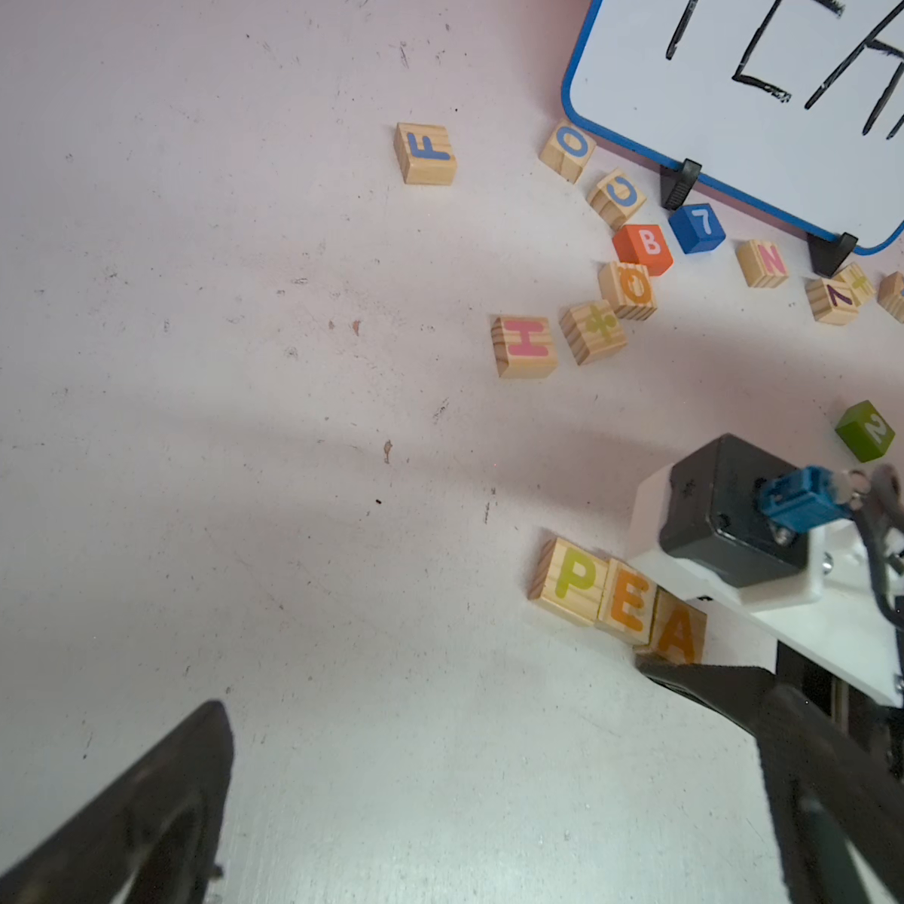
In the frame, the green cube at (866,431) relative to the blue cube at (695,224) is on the right.
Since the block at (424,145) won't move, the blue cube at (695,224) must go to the left in the image to meet it.
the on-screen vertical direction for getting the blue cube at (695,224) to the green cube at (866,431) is down
